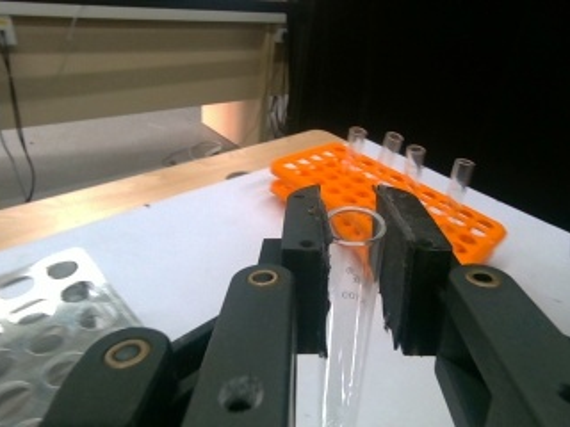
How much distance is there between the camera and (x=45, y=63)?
4.295 ft

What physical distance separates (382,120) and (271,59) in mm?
671

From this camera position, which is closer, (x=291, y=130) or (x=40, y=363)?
(x=40, y=363)

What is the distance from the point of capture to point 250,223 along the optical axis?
1.415 feet

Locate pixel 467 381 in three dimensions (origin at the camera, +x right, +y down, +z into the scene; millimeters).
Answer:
(33, 31, 68)

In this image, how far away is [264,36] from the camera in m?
1.737

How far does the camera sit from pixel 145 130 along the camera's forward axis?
222.6 cm

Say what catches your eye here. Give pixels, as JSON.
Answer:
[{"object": "clear tapered tube", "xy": [346, 303]}]

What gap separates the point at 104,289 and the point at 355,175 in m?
0.297

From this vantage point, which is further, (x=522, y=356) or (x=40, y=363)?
(x=40, y=363)

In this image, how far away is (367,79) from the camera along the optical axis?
4.532 feet

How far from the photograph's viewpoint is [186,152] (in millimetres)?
2048

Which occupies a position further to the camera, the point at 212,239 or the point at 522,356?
the point at 212,239

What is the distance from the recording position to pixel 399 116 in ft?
4.316

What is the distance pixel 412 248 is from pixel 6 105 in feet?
5.174

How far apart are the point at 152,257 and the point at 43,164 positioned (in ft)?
5.725

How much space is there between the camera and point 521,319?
2.31 inches

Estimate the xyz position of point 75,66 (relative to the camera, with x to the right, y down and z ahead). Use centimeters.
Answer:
(-71.5, -50.5, 136.7)
